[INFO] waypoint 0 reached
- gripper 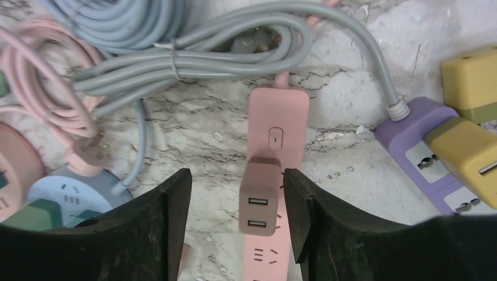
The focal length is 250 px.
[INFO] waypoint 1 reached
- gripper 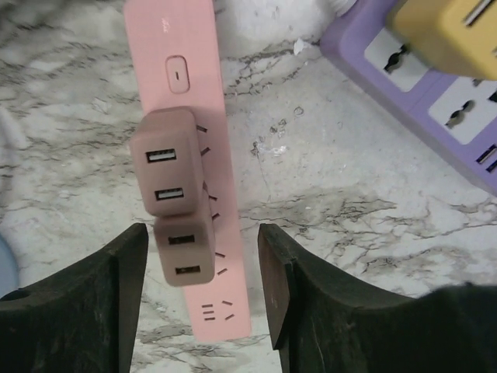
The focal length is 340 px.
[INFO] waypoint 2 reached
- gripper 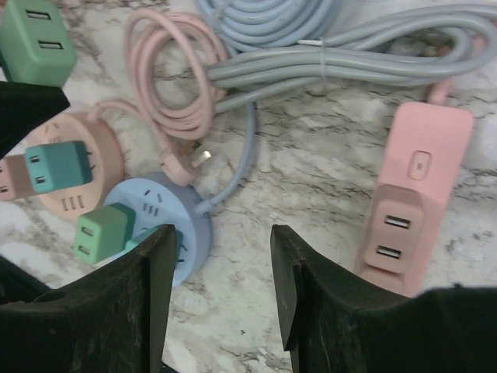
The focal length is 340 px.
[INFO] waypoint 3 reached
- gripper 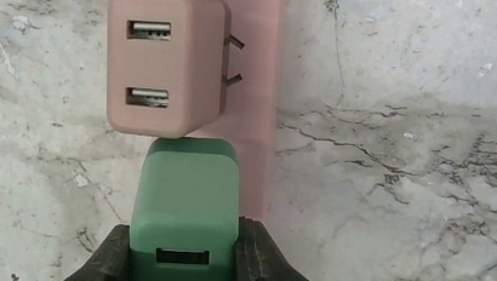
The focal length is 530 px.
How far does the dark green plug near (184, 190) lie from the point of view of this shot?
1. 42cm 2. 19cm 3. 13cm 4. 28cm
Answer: 3
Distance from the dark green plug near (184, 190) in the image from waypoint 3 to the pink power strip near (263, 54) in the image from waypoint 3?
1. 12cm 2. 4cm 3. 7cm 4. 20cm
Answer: 3
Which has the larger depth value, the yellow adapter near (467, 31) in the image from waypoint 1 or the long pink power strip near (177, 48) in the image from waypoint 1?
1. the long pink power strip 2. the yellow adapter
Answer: 1
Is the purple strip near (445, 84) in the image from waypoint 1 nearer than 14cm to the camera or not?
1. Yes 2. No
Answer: 2
